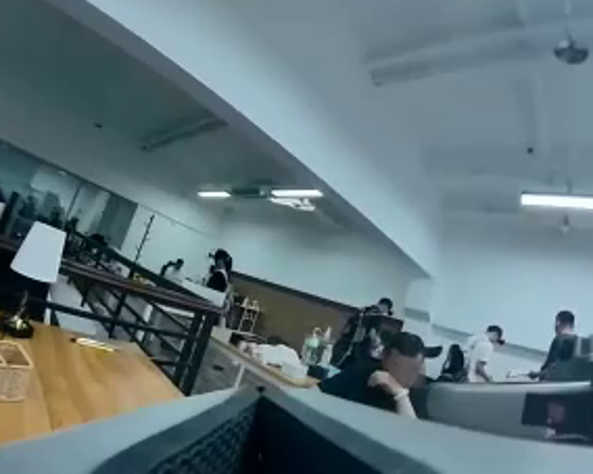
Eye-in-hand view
| the spot at pixel (161, 322) depth | 2.64 m |
| the spot at pixel (358, 186) or the spot at pixel (69, 345) farther away | The spot at pixel (358, 186) |
| the spot at pixel (343, 107) compared to the spot at pixel (364, 287), nearer | The spot at pixel (343, 107) |
| camera-to-spot at pixel (32, 383) distance | 0.60 m |
